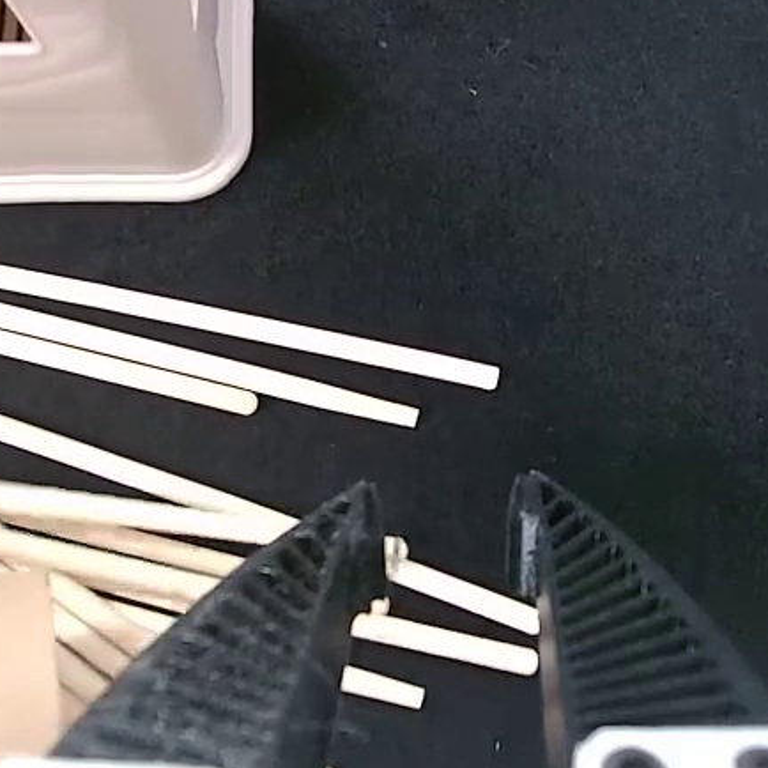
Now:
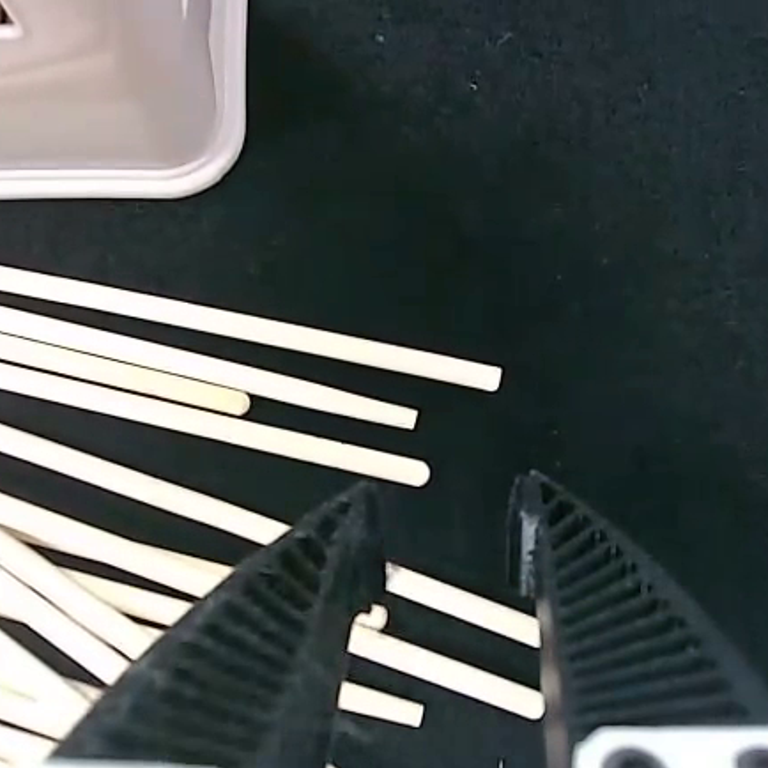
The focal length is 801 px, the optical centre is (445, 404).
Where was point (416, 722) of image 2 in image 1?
[417, 705]
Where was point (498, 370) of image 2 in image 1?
[496, 369]
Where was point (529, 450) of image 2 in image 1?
[527, 446]
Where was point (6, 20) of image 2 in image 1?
[23, 37]
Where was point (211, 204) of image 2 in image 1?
[220, 207]
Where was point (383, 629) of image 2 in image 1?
[386, 613]
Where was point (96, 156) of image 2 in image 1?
[106, 161]
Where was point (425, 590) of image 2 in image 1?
[427, 580]
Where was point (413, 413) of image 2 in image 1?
[414, 411]
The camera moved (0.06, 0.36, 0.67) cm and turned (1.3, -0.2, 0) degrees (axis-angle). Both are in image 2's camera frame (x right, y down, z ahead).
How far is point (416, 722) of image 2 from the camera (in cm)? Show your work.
In image 1: (417, 705)
Lens distortion: small
With the camera's turn undone = (417, 705) rotated by (-1.3, 0.2, 0) degrees = (420, 726)
Parallax in x = 420 - 416 = 4 px, too small to triangulate
Depth: about 17.2 cm
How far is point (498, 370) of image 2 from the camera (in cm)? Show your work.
In image 1: (496, 369)
Lens distortion: small
With the camera's turn undone = (496, 369) rotated by (-1.3, 0.2, 0) degrees = (499, 387)
Parallax in y = 387 - 370 = 17 px
Pixels from centre = 387 - 404 = -17 px
Depth = (focal length * move down - pixels from centre * move ahead) / parallax = (801 * 0.36 - (-17) * 0.67) / 17 = (288.36 - (-11.39)) / 17 = 299.75 / 17 = 17.6 cm
